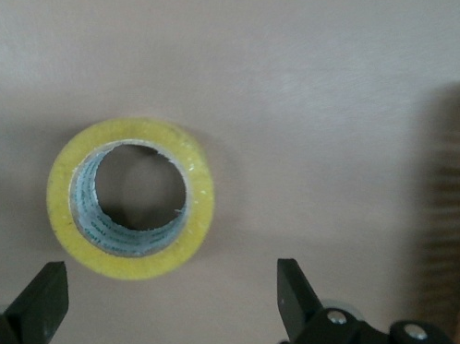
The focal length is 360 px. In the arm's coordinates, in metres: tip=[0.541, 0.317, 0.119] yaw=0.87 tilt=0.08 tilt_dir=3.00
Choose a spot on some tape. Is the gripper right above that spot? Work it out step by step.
Tape: pixel (123, 253)
Where the gripper would land: (182, 225)
Error right in the image: about -0.040 m
Error up in the image: about -0.021 m
Image right, in the arm's axes = (cos(yaw), sin(yaw)) = (cos(0.87), sin(0.87)) = (0.645, 0.764)
Image up, in the arm's axes = (-sin(yaw), cos(yaw)) = (-0.764, 0.645)
Move = error right * image right + error up * image up = -0.040 * (0.645, 0.764) + (-0.021) * (-0.764, 0.645) = (-0.010, -0.044) m
Goal = tip + move = (0.541, 0.317) + (-0.010, -0.044) = (0.531, 0.273) m
Distance to move = sqrt((-0.010)^2 + (-0.044)^2) = 0.045 m
Lined up (within 0.02 m)? 0.045 >= 0.02, so no
